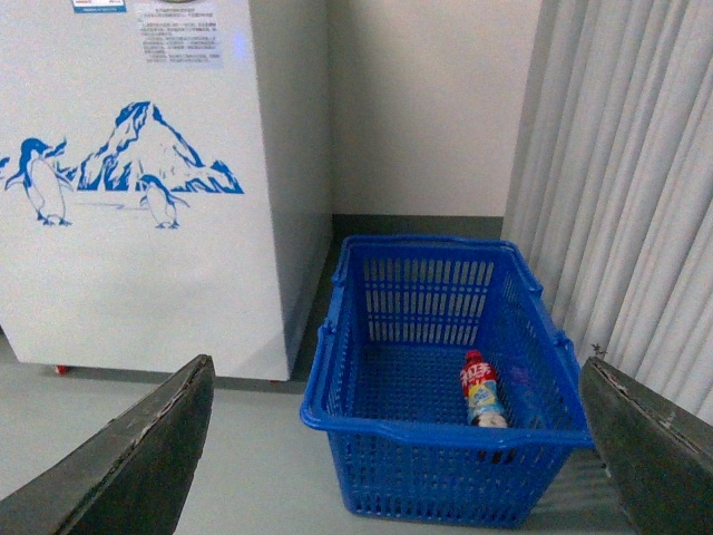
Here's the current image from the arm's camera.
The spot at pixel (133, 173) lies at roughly 58.2 cm from the camera.
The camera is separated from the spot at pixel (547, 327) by 56.3 cm.
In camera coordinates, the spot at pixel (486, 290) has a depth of 81.4 cm.
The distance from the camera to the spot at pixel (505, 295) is 74.9 cm.
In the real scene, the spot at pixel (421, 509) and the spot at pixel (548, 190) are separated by 60.7 cm, point to point.
